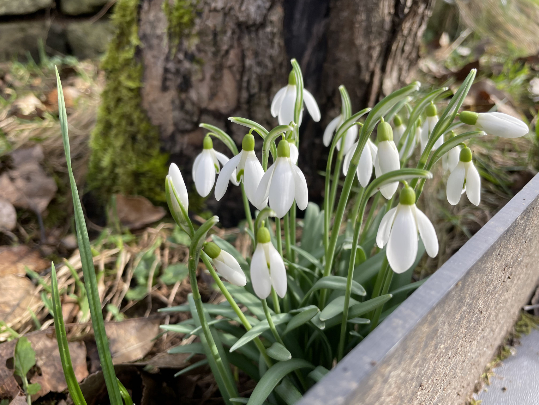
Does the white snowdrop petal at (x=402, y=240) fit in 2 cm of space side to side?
yes

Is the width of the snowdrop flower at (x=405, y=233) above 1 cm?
yes

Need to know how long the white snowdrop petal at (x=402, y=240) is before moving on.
around 2.4 cm

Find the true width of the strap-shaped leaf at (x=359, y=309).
around 0.8 cm

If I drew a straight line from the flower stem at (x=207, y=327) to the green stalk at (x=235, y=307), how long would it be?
around 1.4 cm

